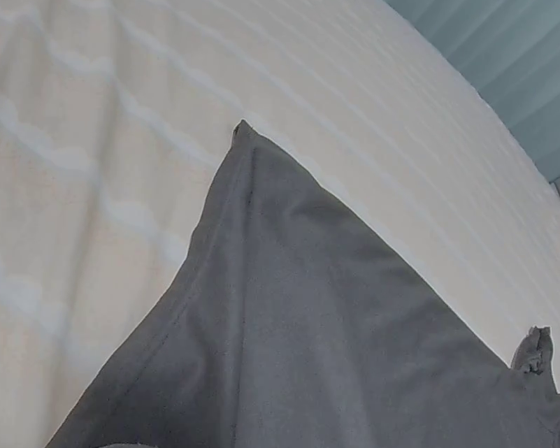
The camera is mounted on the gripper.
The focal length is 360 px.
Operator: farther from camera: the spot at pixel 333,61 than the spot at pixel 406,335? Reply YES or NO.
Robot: YES
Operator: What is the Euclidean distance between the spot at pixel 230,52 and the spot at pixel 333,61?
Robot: ~0.193 m
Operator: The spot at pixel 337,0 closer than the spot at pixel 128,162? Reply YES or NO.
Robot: NO
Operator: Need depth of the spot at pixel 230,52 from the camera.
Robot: ~0.346 m
